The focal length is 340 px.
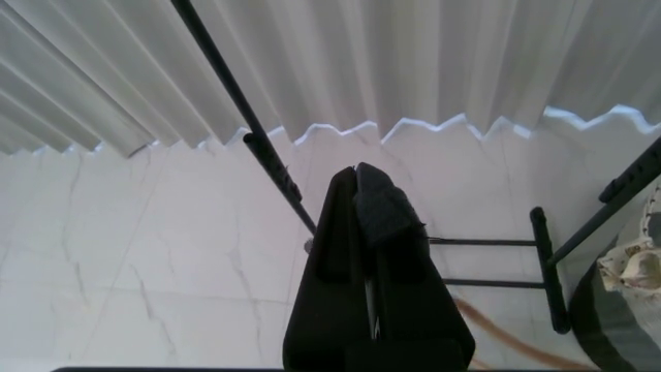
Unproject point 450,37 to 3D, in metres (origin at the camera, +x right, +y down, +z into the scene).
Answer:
(0.393, -0.493, 1.079)

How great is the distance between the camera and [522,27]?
3.305 ft

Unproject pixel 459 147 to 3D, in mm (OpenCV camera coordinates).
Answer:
(536, -174, 1384)

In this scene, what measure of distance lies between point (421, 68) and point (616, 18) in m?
0.554

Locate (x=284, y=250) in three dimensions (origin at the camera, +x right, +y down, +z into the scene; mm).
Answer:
(-181, 246, 1337)

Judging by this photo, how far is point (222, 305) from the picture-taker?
1277mm

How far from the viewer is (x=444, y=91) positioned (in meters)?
1.275

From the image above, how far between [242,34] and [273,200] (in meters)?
0.669

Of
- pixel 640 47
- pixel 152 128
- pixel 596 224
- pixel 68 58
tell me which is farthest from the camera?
pixel 152 128

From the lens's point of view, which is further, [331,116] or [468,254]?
[331,116]

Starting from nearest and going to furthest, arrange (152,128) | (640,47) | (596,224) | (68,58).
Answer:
(596,224), (640,47), (68,58), (152,128)

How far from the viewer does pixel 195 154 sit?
5.559 ft

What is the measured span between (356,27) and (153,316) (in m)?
1.318

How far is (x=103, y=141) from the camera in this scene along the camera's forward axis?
1722mm

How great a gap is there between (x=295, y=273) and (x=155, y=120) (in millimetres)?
1037

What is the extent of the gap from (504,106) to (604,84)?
310mm

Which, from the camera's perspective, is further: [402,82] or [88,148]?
[88,148]

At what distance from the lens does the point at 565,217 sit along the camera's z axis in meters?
1.162

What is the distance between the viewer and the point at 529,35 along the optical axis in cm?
103.4

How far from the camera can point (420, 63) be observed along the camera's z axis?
119.4 cm

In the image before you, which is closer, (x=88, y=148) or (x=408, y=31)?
(x=408, y=31)

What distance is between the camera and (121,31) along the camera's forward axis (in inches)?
47.50

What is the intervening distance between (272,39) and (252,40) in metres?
0.070
